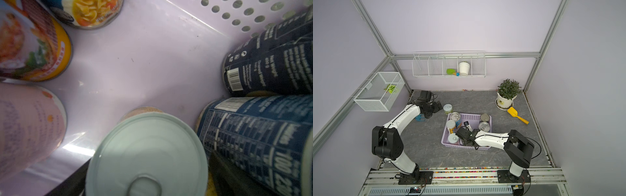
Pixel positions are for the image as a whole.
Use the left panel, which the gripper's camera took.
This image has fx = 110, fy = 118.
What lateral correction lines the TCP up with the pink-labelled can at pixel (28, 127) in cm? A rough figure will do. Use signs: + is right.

-9

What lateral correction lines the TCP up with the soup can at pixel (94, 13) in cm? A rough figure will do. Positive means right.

-6

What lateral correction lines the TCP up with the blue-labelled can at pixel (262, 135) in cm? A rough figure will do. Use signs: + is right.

6

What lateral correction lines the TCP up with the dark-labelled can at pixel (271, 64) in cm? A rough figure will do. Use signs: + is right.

9

